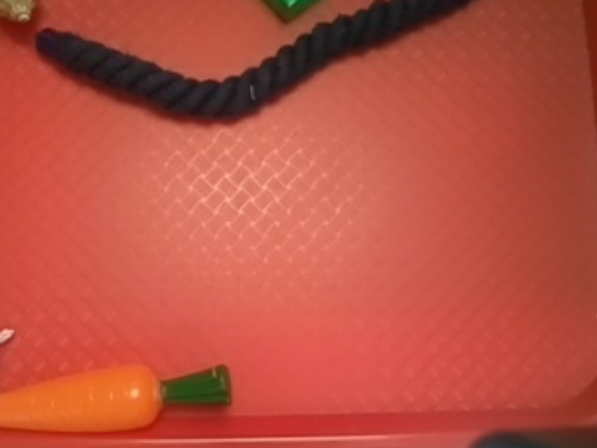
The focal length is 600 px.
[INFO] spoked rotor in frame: no
[INFO] lens-to-spot at pixel (138, 225) distance: 0.279 m
[INFO] the red tray at (450, 282) depth estimate: 0.293 m
[INFO] the orange carrot at (78, 399) depth estimate: 0.245 m
